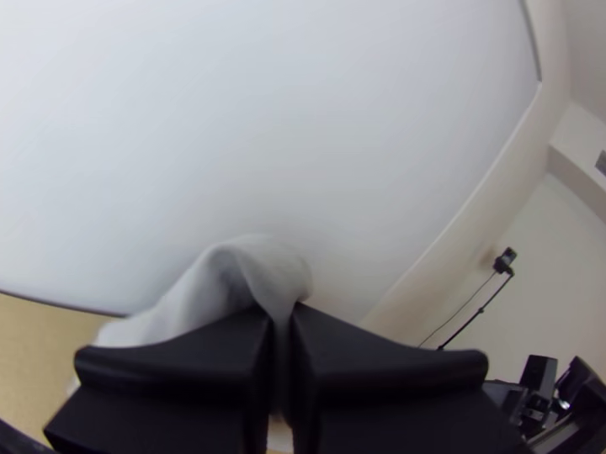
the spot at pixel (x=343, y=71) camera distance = 16.1 inches
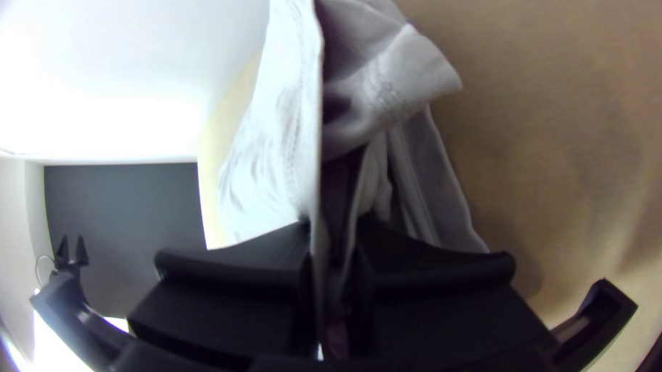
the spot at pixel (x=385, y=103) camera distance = 2.9 inches
